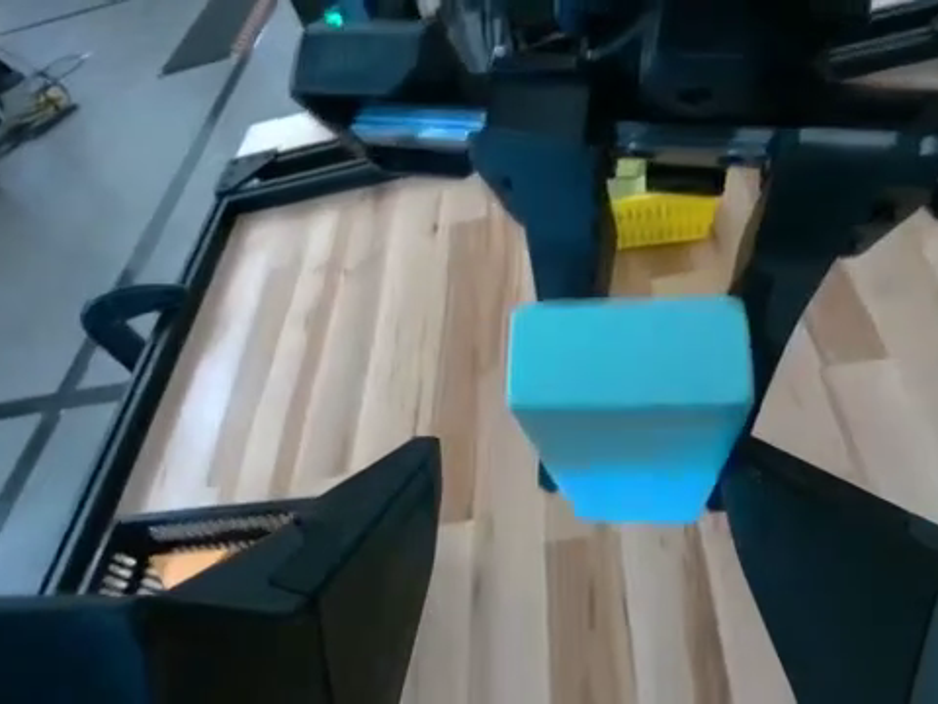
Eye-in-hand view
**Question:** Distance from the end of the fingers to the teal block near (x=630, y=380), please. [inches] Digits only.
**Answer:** 1.4

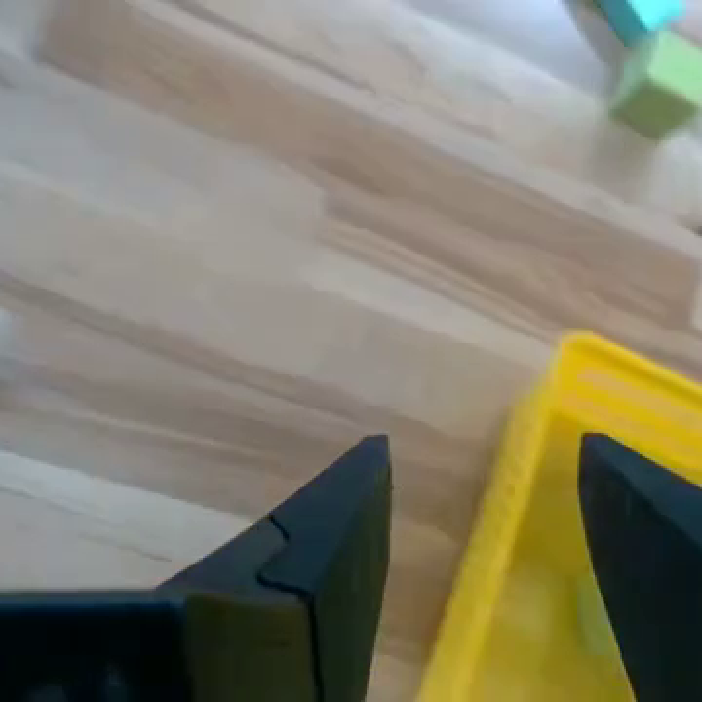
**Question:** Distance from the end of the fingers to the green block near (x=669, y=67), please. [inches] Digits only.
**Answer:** 9.4

